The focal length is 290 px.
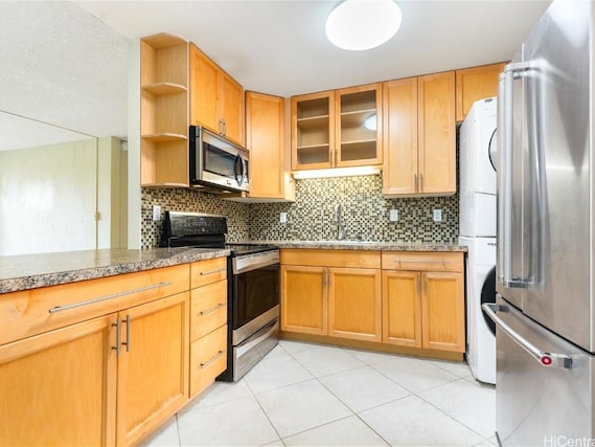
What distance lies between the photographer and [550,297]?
834 millimetres

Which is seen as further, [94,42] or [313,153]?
[313,153]

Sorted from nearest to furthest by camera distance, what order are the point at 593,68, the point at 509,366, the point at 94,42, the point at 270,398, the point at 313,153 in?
the point at 593,68 → the point at 509,366 → the point at 270,398 → the point at 94,42 → the point at 313,153

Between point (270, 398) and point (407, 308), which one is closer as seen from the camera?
point (270, 398)

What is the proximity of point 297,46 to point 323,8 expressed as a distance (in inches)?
16.4

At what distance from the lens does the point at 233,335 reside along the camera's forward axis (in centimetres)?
191

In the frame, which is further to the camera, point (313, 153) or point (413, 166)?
point (313, 153)

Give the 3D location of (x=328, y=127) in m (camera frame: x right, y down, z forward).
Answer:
(0.31, -0.97, 2.91)

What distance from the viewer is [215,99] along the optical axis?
7.58 ft

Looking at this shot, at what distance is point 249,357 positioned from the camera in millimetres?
2060

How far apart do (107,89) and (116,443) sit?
3.03 meters

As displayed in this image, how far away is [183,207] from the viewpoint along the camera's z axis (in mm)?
2339

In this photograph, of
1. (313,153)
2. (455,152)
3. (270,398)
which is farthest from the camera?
(313,153)

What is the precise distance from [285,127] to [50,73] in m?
2.13

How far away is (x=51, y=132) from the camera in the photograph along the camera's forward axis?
13.7 ft

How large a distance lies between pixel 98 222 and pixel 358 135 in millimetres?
4236

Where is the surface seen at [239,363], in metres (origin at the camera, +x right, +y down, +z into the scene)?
(-0.39, 0.94, 1.94)

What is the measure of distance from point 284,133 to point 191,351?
218 cm

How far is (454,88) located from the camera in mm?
2442

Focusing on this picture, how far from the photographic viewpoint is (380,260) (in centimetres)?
234

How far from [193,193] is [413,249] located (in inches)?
72.8

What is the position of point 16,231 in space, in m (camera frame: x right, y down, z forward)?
(-4.91, 0.15, 5.01)

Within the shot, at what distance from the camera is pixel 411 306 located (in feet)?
7.44
